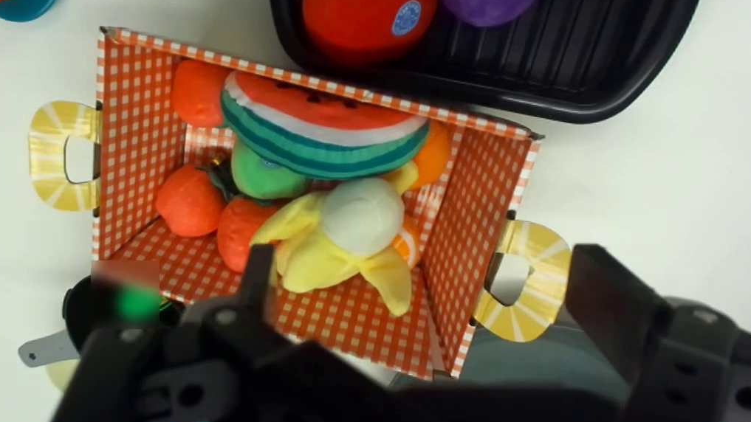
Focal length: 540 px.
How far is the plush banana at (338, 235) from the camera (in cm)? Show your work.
True size ≈ 9.4 cm
Endpoints: (257, 231), (395, 238)
Apparent size = √((395 - 257)² + (238 - 231)²) = 138 px
Distance = focal length · true size / apparent size = 540 · 9.4 / 138 = 36.8 cm
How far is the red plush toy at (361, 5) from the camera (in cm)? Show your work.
True size ≈ 8.3 cm
Endpoints: (302, 5), (437, 5)
Apparent size = 437 - 302 = 135 px
Distance = focal length · true size / apparent size = 540 · 8.3 / 135 = 33.2 cm
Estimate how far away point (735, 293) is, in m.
0.409
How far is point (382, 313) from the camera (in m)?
0.404
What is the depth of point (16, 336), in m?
0.588
